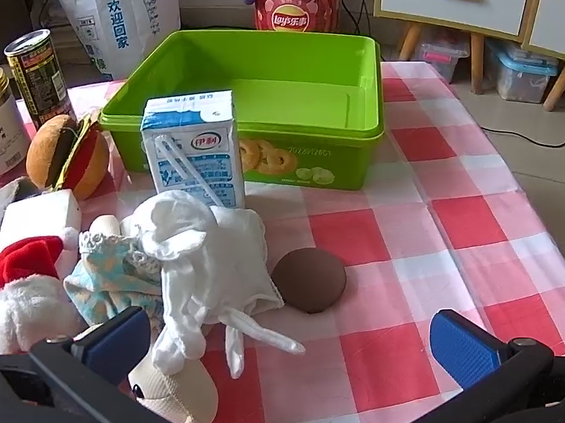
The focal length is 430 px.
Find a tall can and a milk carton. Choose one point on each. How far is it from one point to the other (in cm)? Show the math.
Tall can: pixel (32, 56), depth ≈ 35.7 cm
Milk carton: pixel (189, 134), depth ≈ 27.8 cm
Gap across the image ≈ 21.9 cm
Depth gap = 35.7 - 27.8 = 7.9 cm
Total distance = √(gap across the image² + depth gap²) = √(21.9² + 7.9²) = 23.3 cm
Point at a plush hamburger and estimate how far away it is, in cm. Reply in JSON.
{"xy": [67, 154], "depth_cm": 33.7}
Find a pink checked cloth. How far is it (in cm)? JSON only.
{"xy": [441, 230], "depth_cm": 34.4}
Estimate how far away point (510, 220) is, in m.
0.350
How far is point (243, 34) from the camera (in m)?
0.481
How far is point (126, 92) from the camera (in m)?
0.396
